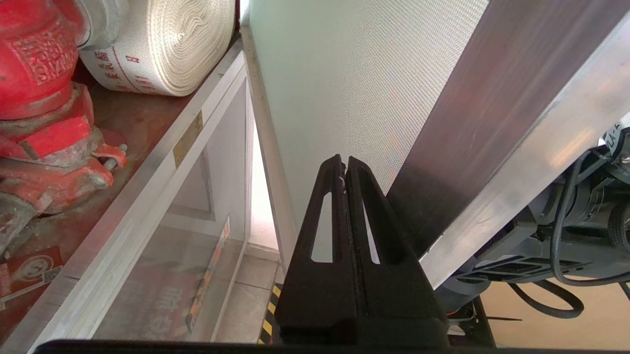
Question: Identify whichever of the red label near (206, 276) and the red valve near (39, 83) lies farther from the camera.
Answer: red label

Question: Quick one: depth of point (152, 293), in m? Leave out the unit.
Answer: 0.469

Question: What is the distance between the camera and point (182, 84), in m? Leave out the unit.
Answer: 0.460

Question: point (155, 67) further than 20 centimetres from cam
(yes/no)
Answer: Yes

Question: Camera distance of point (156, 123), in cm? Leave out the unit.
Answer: 43.1

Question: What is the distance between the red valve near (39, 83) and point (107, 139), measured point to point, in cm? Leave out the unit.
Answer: 14.0

